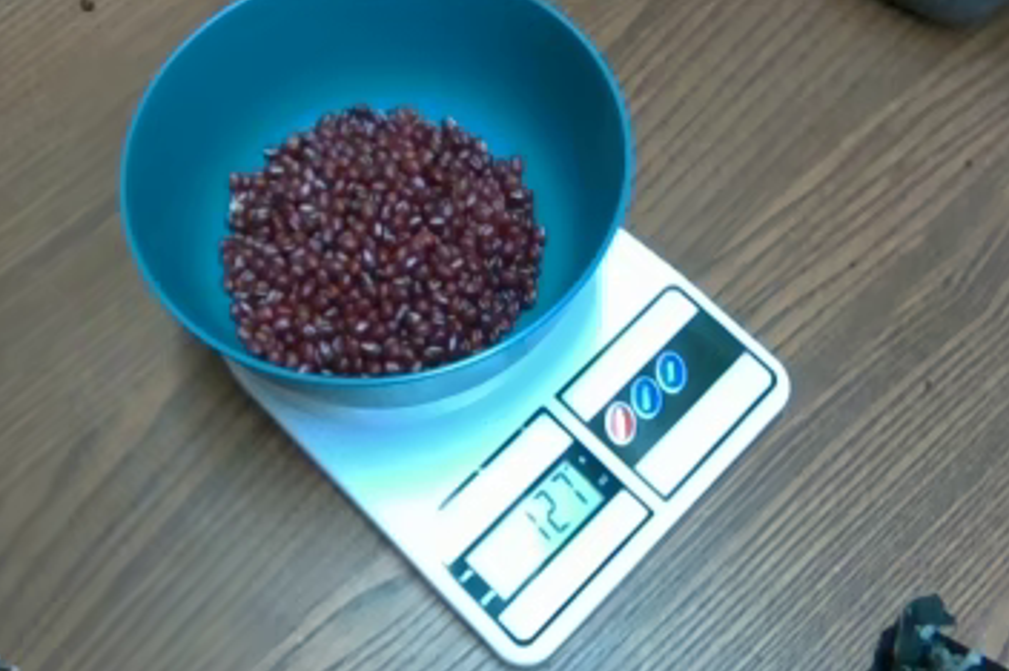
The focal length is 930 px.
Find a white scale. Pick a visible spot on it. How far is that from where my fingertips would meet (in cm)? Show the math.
Where the fingertips would meet: pixel (430, 670), depth ~ 9.5 cm
White scale: pixel (528, 480), depth ~ 33.6 cm
Forward = object depth - fingertip depth = 33.6 - 9.5 = 24.1 cm
Right of the fingertips ~ 3.3 cm
Down from the fingertips ~ 1.6 cm
Total distance = sqrt(forward**2 + right**2 + down**2) = sqrt(24.1**2 + 3.3**2 + 1.6**2) = 24.4 cm
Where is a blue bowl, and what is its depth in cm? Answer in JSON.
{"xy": [374, 32], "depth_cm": 35.8}
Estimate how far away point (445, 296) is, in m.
0.335
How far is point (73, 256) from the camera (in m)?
0.413
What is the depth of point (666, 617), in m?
0.331
